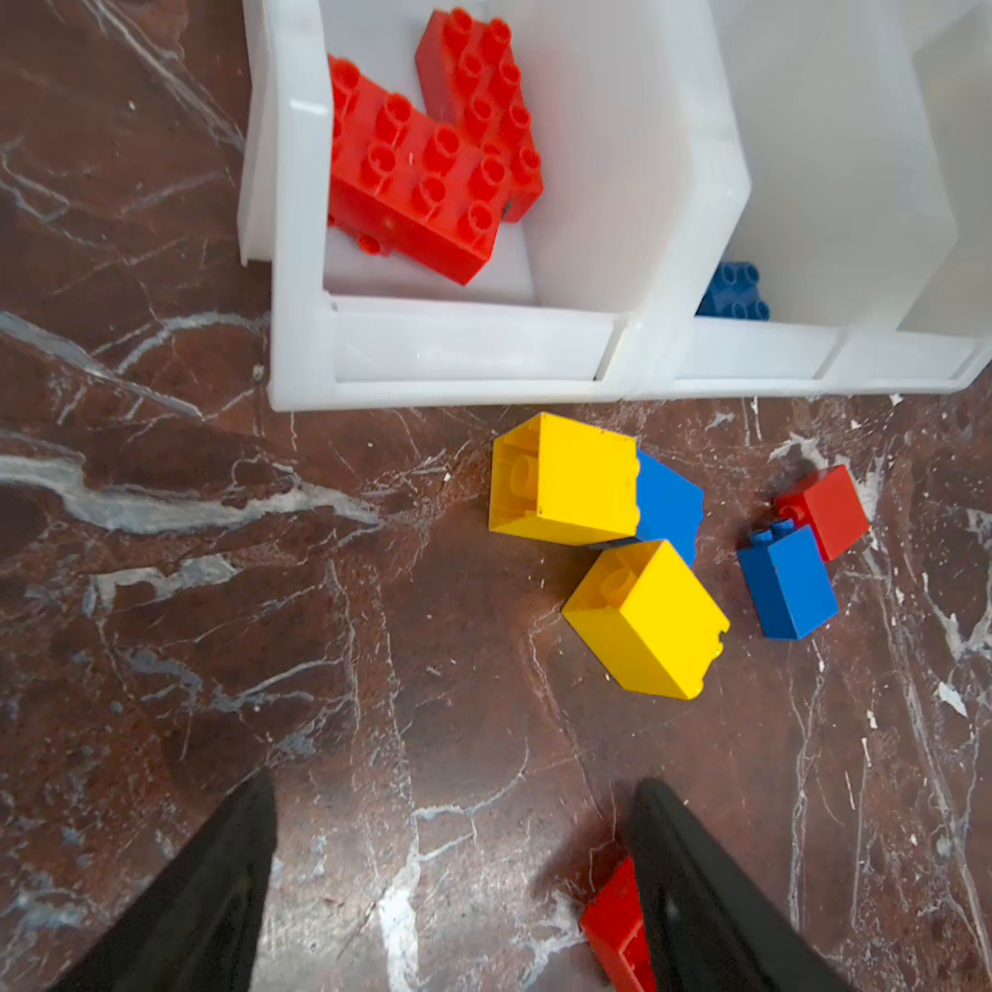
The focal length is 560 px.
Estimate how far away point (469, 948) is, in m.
0.17
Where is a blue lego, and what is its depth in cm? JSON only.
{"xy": [732, 301], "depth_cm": 24.3}
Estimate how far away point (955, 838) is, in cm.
27.8
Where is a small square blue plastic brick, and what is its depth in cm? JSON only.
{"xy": [782, 563], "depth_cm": 23.5}
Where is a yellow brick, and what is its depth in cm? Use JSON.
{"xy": [645, 614], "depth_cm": 18.0}
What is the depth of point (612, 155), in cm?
18.0
